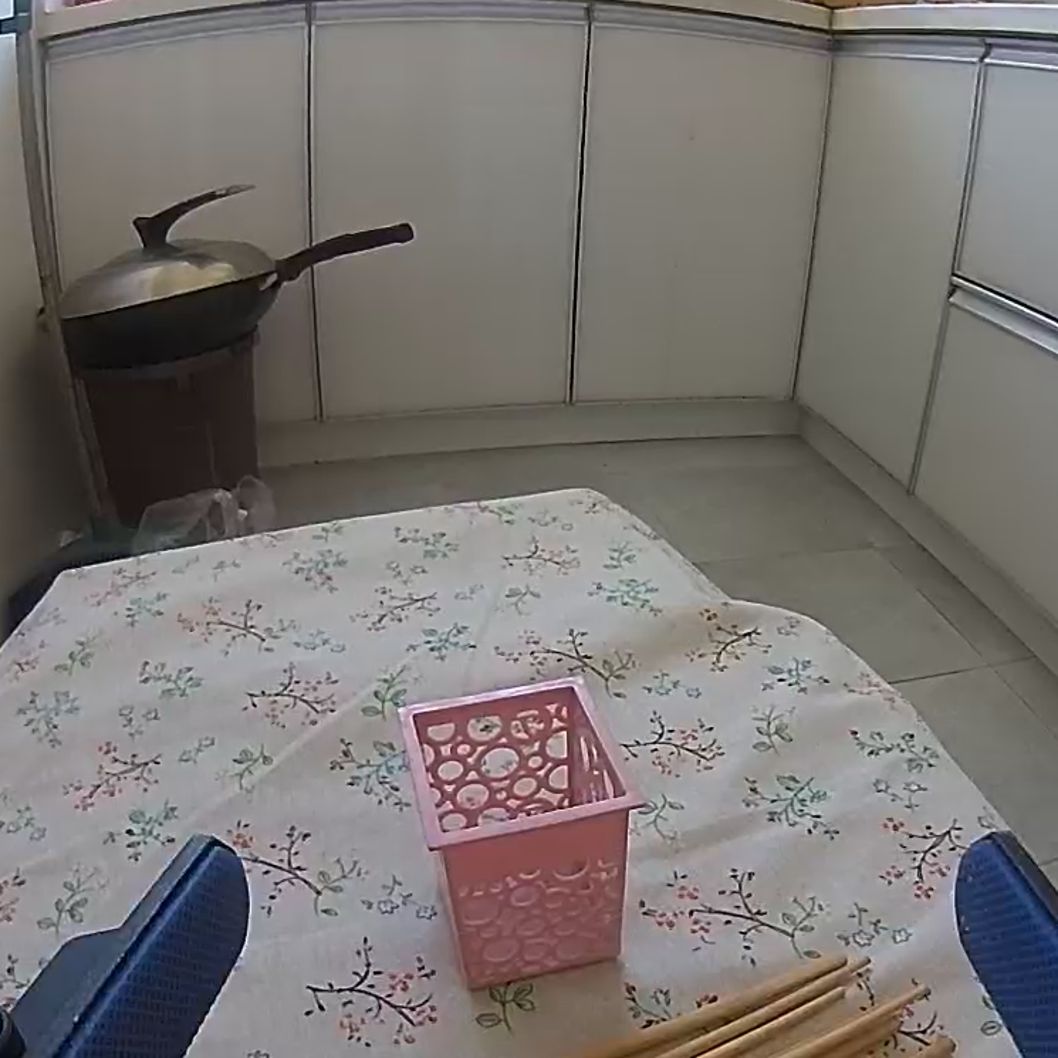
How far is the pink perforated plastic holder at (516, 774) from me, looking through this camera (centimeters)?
36.4 centimeters.
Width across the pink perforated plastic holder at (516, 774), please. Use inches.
2.9 inches.
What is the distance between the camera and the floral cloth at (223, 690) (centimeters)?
47.6 centimeters.
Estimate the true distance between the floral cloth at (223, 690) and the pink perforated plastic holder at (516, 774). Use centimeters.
21.8 centimeters.
